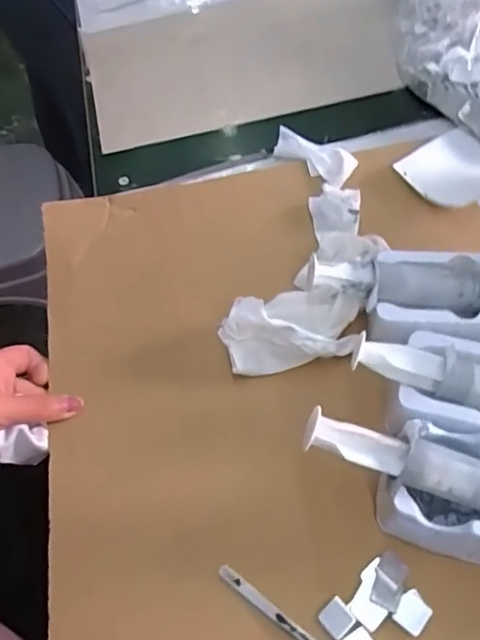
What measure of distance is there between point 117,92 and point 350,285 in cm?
43.2

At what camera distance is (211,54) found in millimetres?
715

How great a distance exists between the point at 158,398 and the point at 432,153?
1.153 ft

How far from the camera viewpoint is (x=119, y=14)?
0.759m

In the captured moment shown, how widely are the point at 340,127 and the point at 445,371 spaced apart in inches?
13.14

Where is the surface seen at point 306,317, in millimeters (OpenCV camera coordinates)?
(57, -2, 470)

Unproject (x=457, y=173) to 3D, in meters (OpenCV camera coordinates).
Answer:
(0.211, -0.140, 0.543)

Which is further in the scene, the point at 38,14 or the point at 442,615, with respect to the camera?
the point at 38,14

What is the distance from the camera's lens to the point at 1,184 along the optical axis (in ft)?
3.312

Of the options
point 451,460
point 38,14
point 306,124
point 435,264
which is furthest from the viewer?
point 38,14

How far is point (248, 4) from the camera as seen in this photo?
735 millimetres

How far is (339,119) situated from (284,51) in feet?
0.431

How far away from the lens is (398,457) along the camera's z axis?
14.42 inches

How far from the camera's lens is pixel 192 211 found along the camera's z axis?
56.5cm

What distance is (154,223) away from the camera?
56.3 cm

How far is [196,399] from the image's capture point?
19.18 inches

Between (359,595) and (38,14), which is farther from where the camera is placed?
(38,14)

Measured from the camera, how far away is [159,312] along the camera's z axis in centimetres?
52.5

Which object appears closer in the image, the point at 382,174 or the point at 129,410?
the point at 129,410

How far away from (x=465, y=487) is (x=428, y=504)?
0.052 meters

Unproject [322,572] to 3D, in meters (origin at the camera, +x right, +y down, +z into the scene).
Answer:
(0.060, 0.179, 0.403)

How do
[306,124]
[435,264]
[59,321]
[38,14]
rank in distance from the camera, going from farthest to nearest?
[38,14] → [306,124] → [59,321] → [435,264]
